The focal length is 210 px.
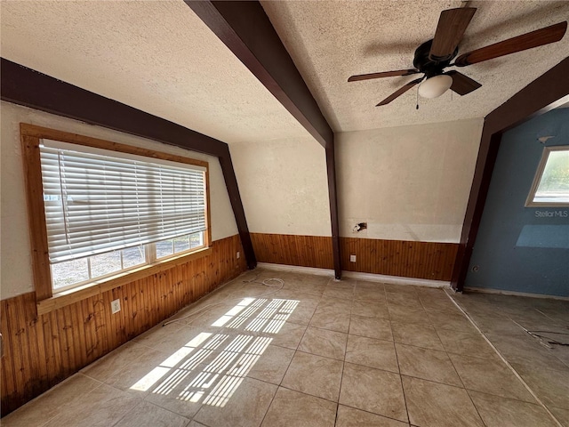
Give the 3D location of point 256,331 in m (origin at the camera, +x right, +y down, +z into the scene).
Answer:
(-0.32, 1.35, 2.36)

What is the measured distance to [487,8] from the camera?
1.03m

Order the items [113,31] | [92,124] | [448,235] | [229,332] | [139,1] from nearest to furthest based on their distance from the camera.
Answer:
[139,1] < [113,31] < [92,124] < [229,332] < [448,235]

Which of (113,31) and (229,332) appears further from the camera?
(229,332)

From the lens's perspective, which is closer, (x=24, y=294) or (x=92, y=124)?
(x=24, y=294)

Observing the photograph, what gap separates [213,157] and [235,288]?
2.19 m

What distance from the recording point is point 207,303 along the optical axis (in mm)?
2980

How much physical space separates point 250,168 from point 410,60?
2.42 meters

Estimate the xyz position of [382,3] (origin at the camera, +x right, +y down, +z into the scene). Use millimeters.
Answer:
(477, -1020, 999)

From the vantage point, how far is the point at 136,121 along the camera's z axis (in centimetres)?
203

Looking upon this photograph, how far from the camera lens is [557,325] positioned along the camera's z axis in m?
2.40

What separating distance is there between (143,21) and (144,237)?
77.2 inches

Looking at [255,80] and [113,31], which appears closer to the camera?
[113,31]

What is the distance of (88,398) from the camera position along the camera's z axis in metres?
1.57

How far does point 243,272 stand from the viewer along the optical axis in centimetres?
418

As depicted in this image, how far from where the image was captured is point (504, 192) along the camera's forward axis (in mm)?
2754

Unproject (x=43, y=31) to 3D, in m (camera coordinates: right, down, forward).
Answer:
(-1.28, -0.96, 1.09)

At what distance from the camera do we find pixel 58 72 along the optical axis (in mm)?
1443

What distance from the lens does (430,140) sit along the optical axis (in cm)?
253

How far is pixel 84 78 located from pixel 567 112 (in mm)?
4676

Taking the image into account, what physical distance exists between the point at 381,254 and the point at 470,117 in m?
2.17

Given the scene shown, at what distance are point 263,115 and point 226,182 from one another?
1.66 meters

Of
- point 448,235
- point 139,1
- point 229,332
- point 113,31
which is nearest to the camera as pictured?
point 139,1
